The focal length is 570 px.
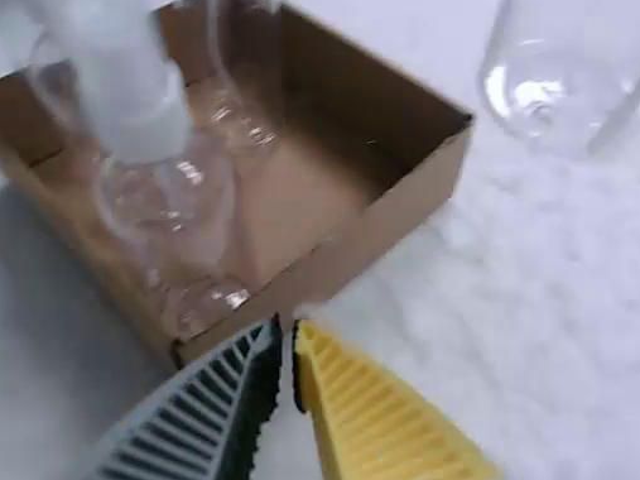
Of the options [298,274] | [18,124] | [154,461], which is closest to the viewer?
[154,461]

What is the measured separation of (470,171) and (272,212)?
0.114 meters

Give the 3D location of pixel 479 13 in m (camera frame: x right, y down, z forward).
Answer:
(0.102, -0.145, 0.360)

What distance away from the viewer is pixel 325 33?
10.63 inches

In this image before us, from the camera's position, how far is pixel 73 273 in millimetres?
264

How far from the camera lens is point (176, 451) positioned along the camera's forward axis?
91mm

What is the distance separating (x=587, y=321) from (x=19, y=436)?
23.8cm

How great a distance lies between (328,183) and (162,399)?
18.8 centimetres

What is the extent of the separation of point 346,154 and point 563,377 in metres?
0.144

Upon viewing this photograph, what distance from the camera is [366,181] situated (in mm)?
284

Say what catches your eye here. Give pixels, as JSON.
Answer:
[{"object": "held bottle", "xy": [600, 22]}, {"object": "box", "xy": [404, 174]}]

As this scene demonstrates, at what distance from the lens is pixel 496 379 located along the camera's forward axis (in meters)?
0.238

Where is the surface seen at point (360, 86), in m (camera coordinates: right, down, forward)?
(0.020, -0.075, 0.275)

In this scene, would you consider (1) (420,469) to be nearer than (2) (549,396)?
Yes

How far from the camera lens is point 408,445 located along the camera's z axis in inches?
3.85

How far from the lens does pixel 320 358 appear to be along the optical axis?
12.7 centimetres

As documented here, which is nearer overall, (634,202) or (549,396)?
(549,396)

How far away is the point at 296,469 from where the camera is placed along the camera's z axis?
21.6cm
